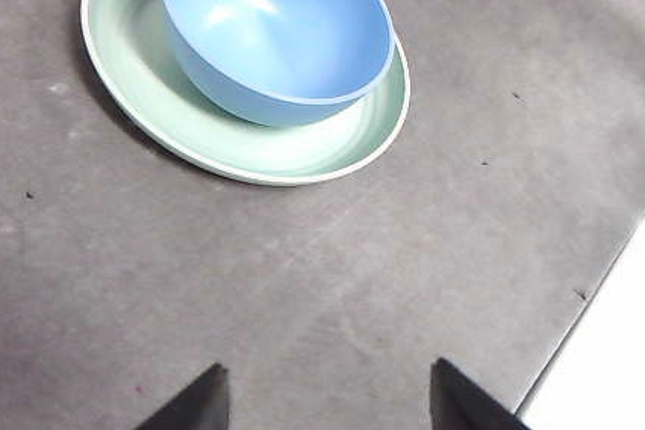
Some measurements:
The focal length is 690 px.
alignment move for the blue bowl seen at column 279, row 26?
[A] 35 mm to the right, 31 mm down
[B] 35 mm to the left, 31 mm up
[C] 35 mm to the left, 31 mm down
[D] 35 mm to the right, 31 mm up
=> B
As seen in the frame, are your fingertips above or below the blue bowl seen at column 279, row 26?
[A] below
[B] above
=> A
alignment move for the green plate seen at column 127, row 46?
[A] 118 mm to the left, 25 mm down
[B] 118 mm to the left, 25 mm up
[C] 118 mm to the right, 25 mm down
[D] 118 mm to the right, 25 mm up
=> B
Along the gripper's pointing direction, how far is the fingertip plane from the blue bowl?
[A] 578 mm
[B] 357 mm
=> B
